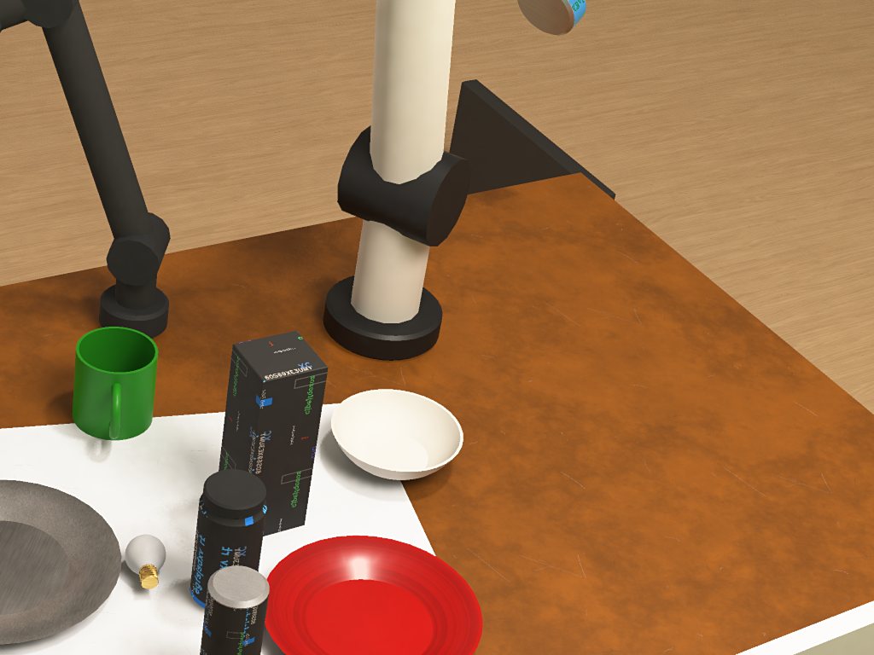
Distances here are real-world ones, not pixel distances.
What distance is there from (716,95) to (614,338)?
2246mm

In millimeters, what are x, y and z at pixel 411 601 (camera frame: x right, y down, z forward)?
(-24, 266, 1788)

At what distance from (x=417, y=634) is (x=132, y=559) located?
0.279 meters

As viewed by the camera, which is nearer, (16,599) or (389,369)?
(16,599)

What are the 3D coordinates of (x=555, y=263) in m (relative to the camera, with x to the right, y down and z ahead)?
(0.151, -0.081, 2.356)

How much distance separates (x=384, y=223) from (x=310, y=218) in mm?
1580

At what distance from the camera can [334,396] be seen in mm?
2051

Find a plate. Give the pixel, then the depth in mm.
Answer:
[370, 600], 1780 mm

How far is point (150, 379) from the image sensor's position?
1912mm

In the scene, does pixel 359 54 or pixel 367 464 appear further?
pixel 359 54

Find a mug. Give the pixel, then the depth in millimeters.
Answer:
(114,393), 1870 millimeters

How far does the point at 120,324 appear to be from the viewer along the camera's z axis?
6.763ft

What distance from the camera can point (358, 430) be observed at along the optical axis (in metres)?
1.987

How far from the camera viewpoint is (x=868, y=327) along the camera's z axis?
3604 mm

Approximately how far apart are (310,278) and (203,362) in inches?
9.00

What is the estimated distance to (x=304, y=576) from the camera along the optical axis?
1783mm

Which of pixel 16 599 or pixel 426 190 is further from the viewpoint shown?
pixel 426 190

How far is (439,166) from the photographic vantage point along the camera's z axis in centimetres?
201.3

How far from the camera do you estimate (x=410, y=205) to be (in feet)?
6.603
